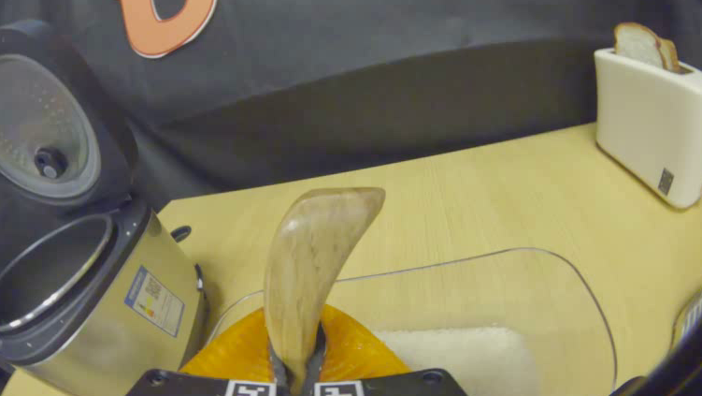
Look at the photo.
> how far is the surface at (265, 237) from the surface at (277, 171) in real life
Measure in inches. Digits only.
9.6
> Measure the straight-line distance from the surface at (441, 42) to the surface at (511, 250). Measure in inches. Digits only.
13.1
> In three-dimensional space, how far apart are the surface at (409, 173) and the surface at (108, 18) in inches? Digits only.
31.7
